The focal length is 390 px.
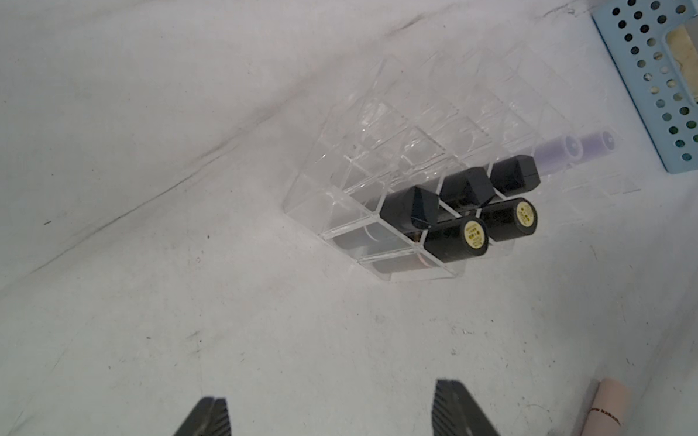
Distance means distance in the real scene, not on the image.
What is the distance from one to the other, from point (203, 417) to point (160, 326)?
0.125m

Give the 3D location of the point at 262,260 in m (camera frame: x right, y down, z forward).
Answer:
(-0.049, 0.022, 0.219)

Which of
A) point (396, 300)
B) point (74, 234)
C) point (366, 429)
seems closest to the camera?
point (74, 234)

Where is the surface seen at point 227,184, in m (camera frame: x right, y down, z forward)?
(-0.069, -0.018, 0.216)

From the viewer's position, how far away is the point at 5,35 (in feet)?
0.560

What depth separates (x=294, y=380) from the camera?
21.8 cm

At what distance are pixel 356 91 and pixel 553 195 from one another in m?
0.201

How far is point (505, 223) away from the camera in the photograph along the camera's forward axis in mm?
213

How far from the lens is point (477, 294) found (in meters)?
0.294

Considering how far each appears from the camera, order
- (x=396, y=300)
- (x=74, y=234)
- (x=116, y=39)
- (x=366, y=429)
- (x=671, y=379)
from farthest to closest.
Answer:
(x=671, y=379)
(x=396, y=300)
(x=366, y=429)
(x=116, y=39)
(x=74, y=234)

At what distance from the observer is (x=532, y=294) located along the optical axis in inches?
12.75

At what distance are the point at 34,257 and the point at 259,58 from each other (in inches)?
6.25

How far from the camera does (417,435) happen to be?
0.819ft

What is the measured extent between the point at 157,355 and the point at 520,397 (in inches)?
9.57

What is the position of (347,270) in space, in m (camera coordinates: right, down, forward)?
(-0.002, 0.030, 0.245)

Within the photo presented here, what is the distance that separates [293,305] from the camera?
0.224 m

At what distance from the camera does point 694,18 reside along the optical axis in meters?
0.381

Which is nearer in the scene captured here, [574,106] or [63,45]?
[63,45]

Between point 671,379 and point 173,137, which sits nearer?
point 173,137

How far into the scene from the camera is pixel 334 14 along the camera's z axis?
0.276 m

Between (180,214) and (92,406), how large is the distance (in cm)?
8.9

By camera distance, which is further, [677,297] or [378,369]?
[677,297]

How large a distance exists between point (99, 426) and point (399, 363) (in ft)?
0.533
